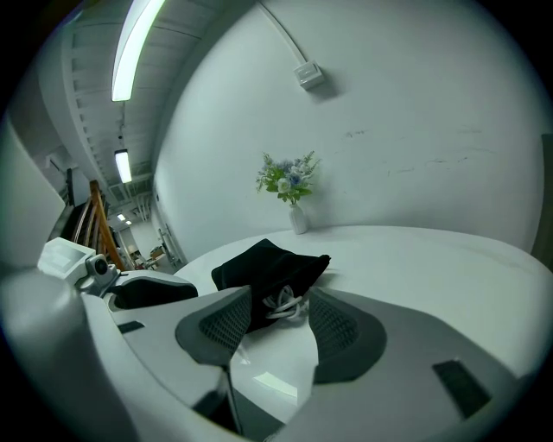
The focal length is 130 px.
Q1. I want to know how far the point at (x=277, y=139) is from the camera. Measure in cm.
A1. 50.9

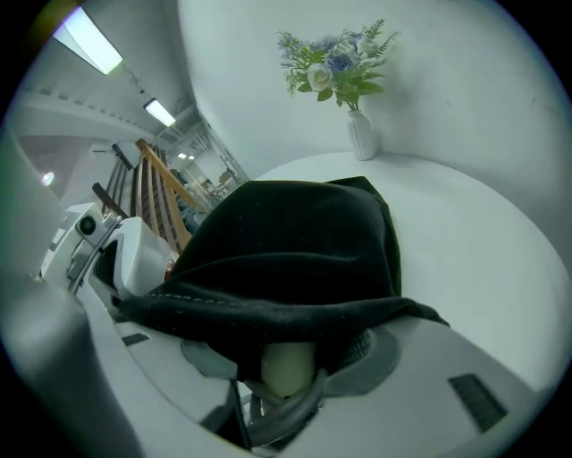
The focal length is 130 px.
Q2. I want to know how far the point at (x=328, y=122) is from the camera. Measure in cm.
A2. 37.3

